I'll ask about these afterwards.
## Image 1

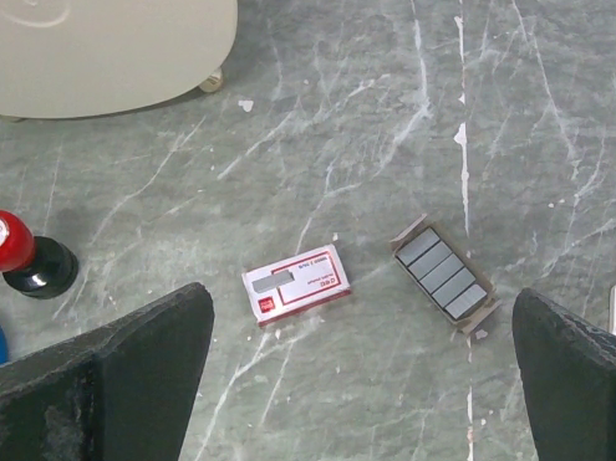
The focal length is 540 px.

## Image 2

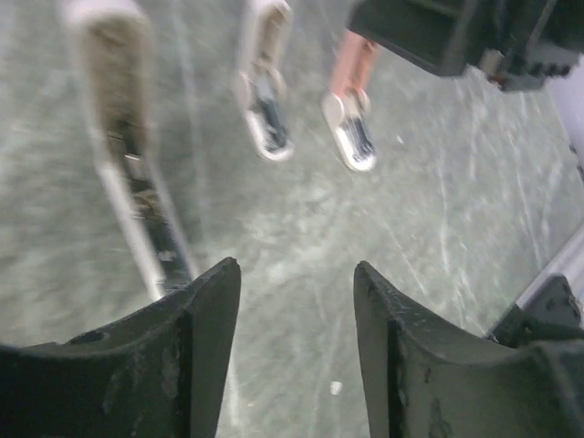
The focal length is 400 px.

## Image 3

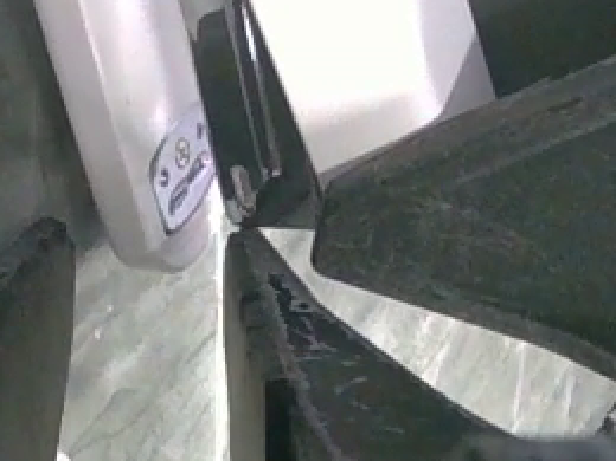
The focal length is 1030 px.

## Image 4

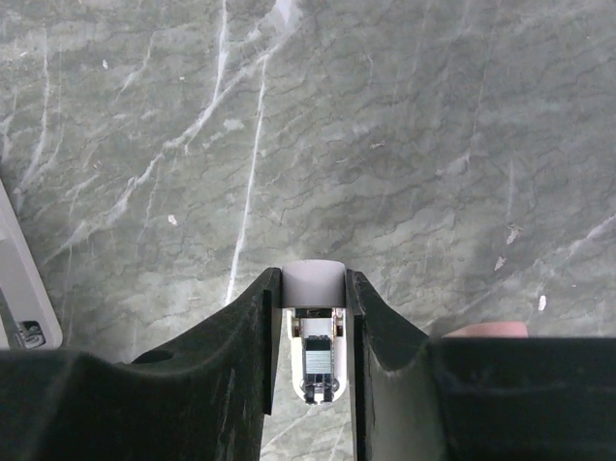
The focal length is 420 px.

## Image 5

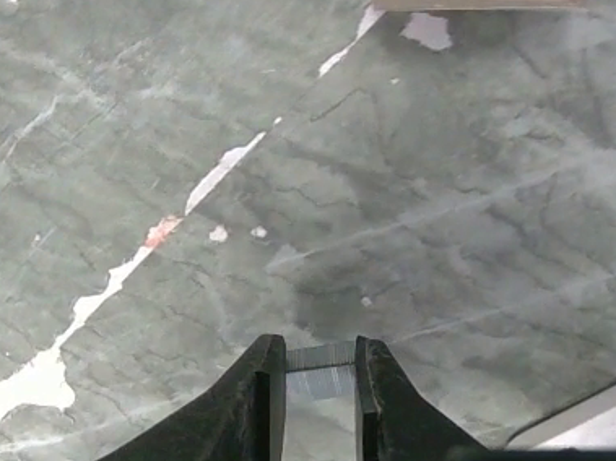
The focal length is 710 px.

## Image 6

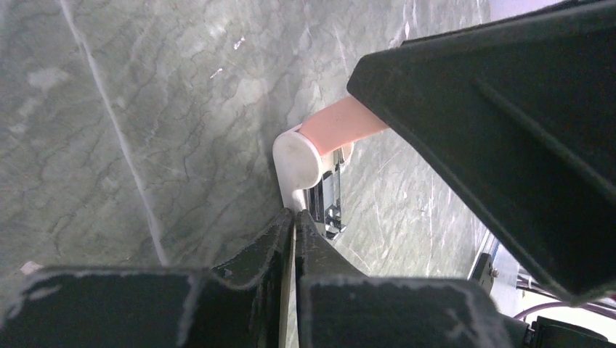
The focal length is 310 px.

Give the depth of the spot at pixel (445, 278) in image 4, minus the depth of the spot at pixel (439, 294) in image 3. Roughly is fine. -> 83mm.
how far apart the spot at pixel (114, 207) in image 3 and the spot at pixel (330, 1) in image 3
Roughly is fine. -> Around 46mm.
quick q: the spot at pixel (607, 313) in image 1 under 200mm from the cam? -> Nope.
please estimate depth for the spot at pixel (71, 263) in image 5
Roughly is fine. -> Around 160mm.
